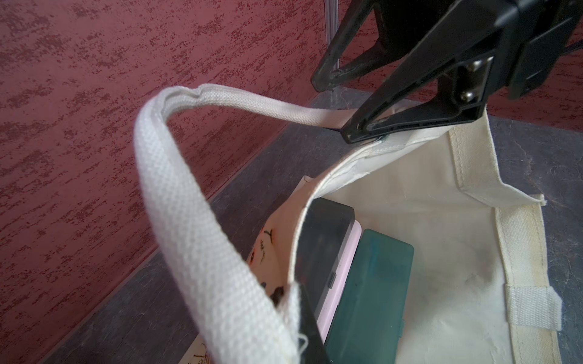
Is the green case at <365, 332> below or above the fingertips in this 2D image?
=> below
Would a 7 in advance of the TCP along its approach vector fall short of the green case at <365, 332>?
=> no
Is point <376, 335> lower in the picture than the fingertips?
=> yes
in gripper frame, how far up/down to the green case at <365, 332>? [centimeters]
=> down: 16.5 cm
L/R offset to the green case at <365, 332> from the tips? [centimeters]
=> right: 8.8 cm
